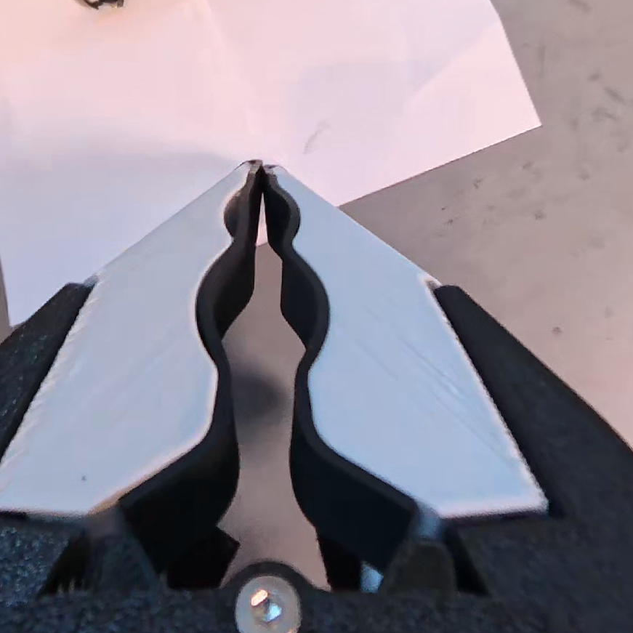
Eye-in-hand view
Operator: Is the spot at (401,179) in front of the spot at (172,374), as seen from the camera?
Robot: No.
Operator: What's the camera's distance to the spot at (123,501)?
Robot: 6.7 cm.
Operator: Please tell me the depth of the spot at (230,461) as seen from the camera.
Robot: 7.7 cm.
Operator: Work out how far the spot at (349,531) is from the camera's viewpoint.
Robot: 7.7 cm.
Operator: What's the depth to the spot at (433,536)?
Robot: 6.8 cm.
